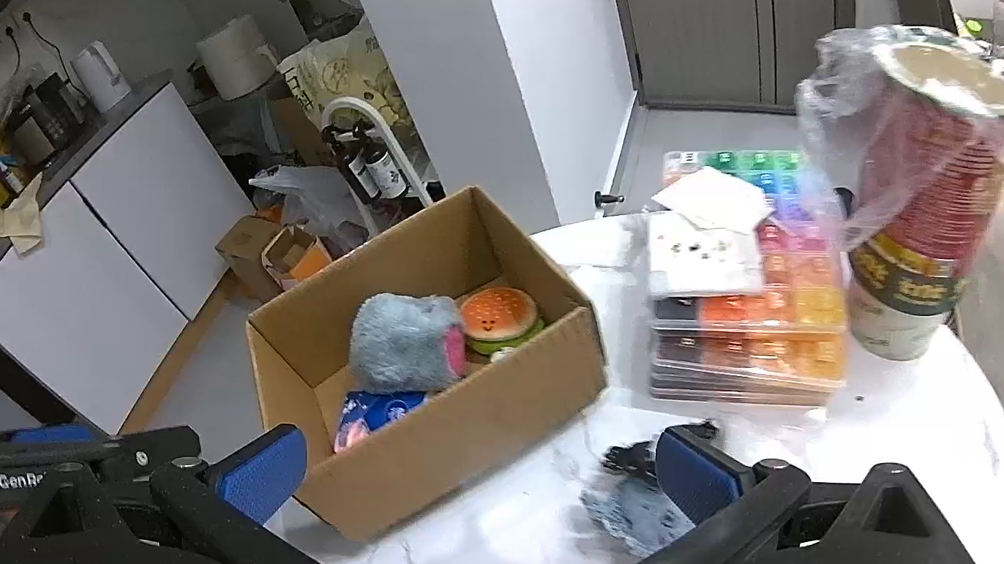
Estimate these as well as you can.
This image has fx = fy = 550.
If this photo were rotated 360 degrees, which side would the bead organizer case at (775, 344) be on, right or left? right
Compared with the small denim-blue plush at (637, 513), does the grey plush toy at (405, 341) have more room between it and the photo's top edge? no
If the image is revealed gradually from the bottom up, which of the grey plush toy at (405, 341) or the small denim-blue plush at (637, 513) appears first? the small denim-blue plush
